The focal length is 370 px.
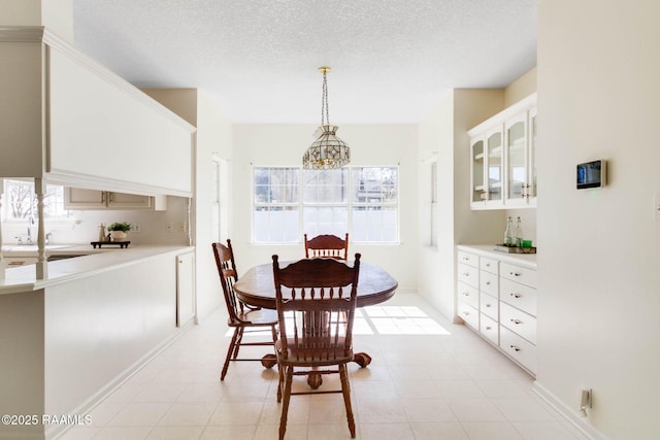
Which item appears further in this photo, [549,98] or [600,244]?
[549,98]

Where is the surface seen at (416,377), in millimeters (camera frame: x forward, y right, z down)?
(2846, 659, 1207)

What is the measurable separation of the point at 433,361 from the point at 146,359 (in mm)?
2421

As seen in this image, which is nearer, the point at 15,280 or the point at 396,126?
the point at 15,280

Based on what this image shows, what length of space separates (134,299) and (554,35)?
3543mm

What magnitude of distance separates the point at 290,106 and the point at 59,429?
4019mm

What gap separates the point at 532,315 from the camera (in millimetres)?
2746

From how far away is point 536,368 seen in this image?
264 cm

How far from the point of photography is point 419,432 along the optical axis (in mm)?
2133

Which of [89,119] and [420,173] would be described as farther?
[420,173]

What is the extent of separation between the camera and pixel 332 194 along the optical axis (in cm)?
596

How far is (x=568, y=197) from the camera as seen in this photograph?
87.8 inches

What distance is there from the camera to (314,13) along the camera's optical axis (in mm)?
2721

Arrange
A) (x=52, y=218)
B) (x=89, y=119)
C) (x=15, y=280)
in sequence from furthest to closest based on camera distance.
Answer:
(x=52, y=218), (x=89, y=119), (x=15, y=280)

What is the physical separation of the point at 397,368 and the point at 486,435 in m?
0.98

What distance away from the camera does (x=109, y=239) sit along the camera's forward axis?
3.88m

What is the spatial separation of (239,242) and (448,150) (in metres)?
3.34

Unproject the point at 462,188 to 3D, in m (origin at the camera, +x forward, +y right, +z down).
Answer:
(4.36, 1.55, -0.37)

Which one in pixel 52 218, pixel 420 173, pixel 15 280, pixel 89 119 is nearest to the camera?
pixel 15 280

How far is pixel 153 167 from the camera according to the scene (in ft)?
10.9

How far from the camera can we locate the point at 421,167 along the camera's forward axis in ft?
18.8

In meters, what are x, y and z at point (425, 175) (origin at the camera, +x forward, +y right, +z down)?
(5.59, 1.43, -0.67)

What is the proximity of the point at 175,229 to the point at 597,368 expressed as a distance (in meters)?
3.93
